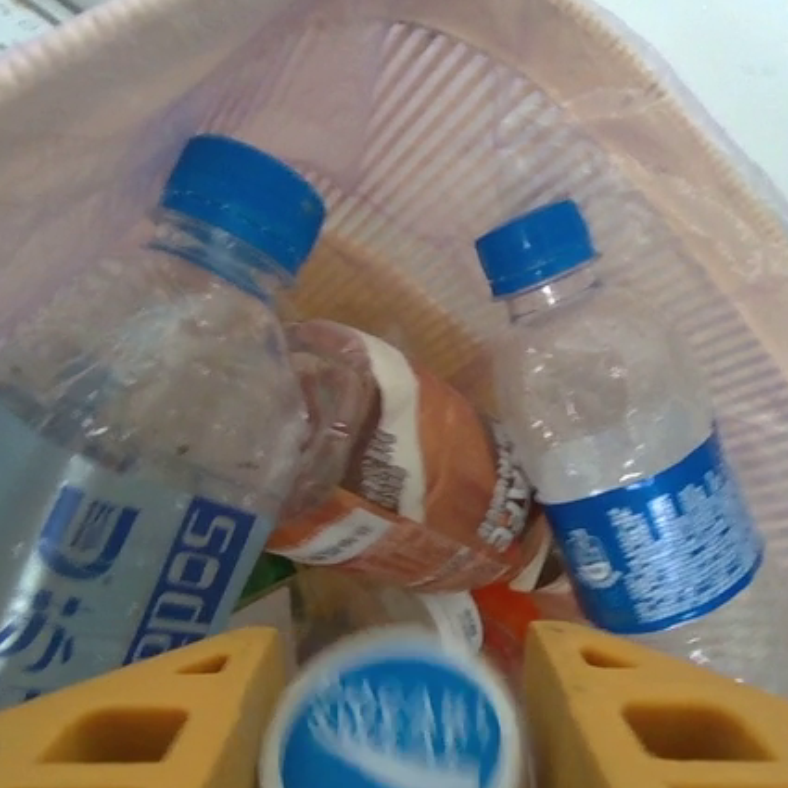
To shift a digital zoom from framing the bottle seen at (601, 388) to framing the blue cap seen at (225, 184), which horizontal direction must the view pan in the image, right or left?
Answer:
left
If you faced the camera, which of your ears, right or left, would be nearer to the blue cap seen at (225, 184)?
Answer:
right
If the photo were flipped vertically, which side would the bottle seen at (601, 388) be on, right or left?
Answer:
right
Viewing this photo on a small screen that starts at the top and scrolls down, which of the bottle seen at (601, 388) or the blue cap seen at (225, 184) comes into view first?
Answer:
the blue cap
